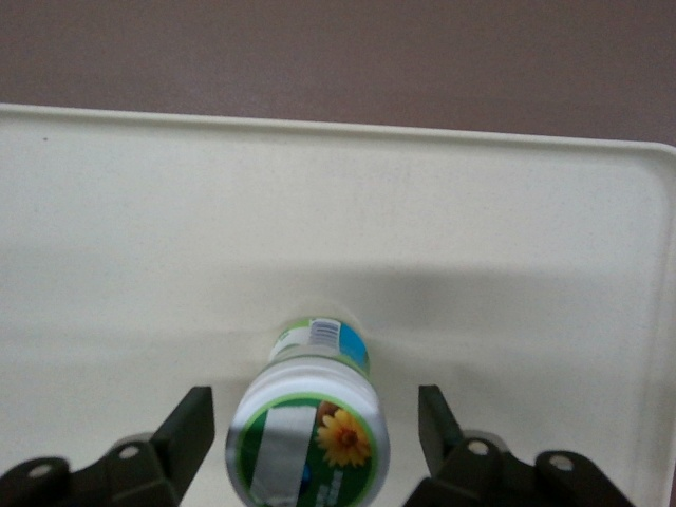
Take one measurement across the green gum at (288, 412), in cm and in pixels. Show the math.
True span ≈ 4.8 cm
Endpoints: (235, 412), (381, 412)
Span in pixels = 381 − 235 = 146 px
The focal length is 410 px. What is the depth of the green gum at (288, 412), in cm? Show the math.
Depth = focal length × true span / span in pixels = 410 × 4.8 / 146 = 13.5 cm
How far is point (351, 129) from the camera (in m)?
0.196
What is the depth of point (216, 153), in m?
0.203
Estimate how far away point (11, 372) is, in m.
0.214
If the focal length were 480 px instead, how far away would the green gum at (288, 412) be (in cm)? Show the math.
Depth = focal length × true span / span in pixels = 480 × 4.8 / 146 = 15.8 cm
